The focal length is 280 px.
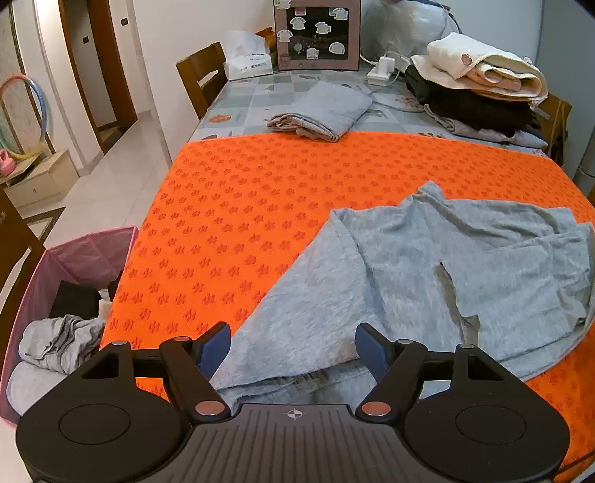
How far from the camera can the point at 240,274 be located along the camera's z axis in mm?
250

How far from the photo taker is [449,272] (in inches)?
9.07

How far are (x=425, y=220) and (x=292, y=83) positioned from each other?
23.77 inches

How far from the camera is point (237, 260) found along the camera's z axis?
10.31 inches

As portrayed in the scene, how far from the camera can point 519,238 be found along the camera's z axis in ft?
0.81

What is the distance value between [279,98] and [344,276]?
0.53 metres

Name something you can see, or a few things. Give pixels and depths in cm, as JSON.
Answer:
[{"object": "orange mat", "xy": [260, 192], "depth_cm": 33.3}, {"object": "pink basket", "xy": [68, 294], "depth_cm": 44.1}, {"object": "folded grey garment", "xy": [320, 111], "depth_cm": 42.6}]

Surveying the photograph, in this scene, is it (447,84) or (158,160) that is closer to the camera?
(447,84)

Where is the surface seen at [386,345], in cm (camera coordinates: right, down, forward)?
(3.5, 4.0, 10.2)

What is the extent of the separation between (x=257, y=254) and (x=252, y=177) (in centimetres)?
13.3

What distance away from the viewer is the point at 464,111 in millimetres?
427

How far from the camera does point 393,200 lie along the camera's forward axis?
317mm

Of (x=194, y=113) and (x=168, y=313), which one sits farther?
(x=194, y=113)

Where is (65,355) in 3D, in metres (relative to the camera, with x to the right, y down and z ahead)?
(-0.361, 0.170, 0.301)

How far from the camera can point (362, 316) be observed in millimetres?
178

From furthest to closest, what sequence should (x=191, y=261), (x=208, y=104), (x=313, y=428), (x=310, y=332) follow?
(x=208, y=104), (x=191, y=261), (x=310, y=332), (x=313, y=428)

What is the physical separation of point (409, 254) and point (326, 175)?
0.16 metres

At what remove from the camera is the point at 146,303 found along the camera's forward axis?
0.749 feet
